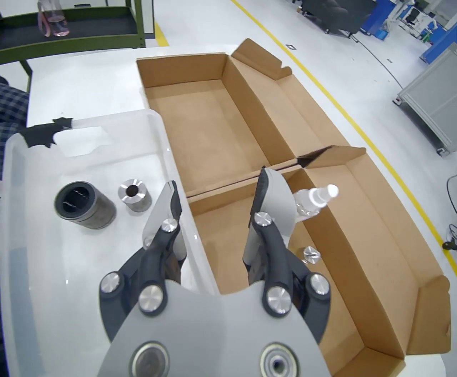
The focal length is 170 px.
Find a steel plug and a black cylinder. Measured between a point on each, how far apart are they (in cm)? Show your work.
Steel plug: pixel (135, 195), depth ≈ 24.8 cm
Black cylinder: pixel (85, 210), depth ≈ 21.0 cm
Offset across the image ≈ 4.7 cm
Depth offset = 24.8 − 21.0 = 3.8 cm
Distance = √(offset across the image² + depth offset²) = √(4.7² + 3.8²) = 6.0 cm
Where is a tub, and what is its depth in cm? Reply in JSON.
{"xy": [163, 131], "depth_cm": 24.6}
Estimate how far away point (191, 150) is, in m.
0.35
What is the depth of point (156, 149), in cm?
32.9
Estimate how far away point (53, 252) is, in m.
0.24
